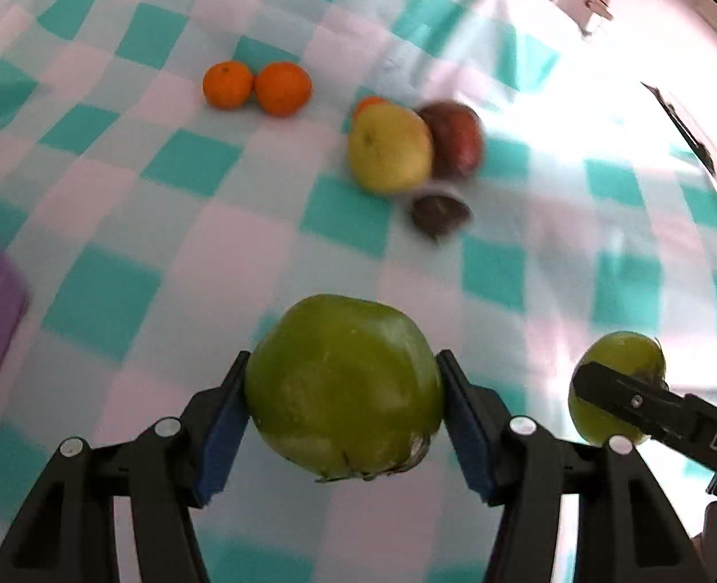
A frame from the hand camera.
the green fruit at pixel x=343, y=386 distance from lens (m) = 0.081
relative depth the bench at pixel x=120, y=192 wrt pixel x=398, y=467 (m) = 0.089
depth reading for pixel x=309, y=517 (m) = 0.134
direct distance the bench at pixel x=120, y=192–the green fruit at pixel x=343, y=386 (m) = 0.190
pixel x=125, y=130 distance from lens (m) = 0.197
distance pixel x=418, y=377 to pixel x=550, y=133 (m) = 0.285
